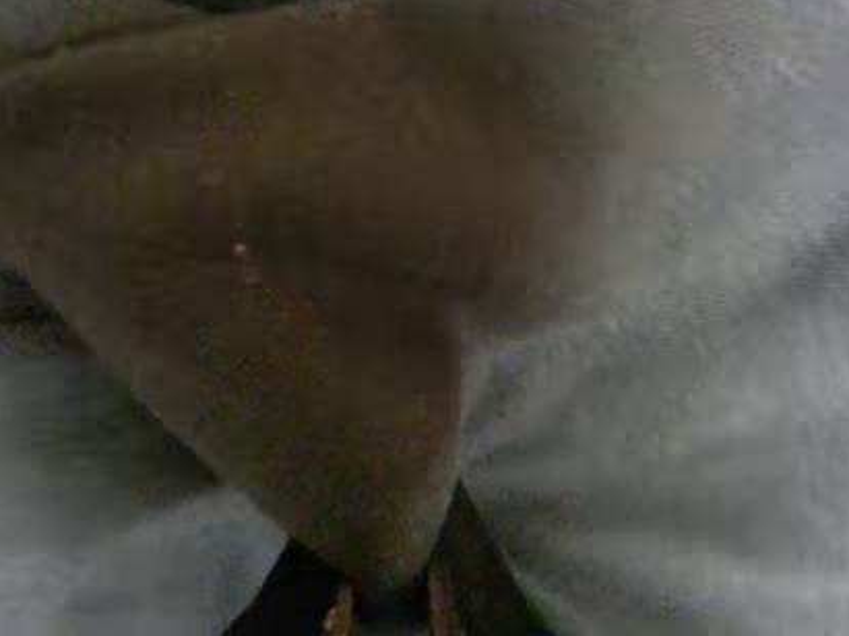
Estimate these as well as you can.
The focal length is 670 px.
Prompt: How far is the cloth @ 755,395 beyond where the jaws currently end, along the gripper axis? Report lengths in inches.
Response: ~1.2 inches

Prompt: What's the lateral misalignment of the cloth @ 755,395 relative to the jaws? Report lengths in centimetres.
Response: Right: 6.7 centimetres

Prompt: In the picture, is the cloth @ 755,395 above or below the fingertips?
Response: Above

